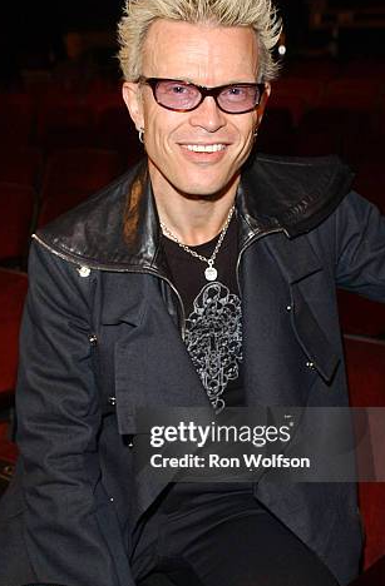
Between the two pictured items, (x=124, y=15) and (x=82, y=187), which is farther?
(x=82, y=187)

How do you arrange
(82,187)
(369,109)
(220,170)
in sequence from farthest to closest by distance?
(369,109) → (82,187) → (220,170)

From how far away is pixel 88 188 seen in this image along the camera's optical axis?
10.8 ft

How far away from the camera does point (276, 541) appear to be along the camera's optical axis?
46.3 inches

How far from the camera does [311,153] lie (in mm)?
3693

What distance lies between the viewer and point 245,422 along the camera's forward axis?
4.08 ft

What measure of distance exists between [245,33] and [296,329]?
422 mm

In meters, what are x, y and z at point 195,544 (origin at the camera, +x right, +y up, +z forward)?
(0.00, -0.36, 1.22)

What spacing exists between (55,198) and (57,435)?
6.00ft

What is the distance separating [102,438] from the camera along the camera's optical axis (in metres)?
1.29

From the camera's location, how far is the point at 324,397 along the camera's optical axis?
1.27 metres

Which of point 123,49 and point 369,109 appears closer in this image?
point 123,49

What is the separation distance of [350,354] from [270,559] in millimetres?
394

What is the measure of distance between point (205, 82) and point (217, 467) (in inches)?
21.7

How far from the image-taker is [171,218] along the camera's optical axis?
4.19 feet

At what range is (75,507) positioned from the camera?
1.19m

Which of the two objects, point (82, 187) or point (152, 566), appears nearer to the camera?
point (152, 566)

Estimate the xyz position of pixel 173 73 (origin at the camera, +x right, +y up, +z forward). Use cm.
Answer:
(-2, 29, 113)

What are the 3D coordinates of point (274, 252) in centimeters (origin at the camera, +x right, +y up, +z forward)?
(12, 6, 125)

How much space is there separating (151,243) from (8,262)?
148 centimetres

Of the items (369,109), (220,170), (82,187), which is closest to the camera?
(220,170)

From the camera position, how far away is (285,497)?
1206 millimetres

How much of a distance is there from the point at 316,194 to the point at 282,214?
0.07 m
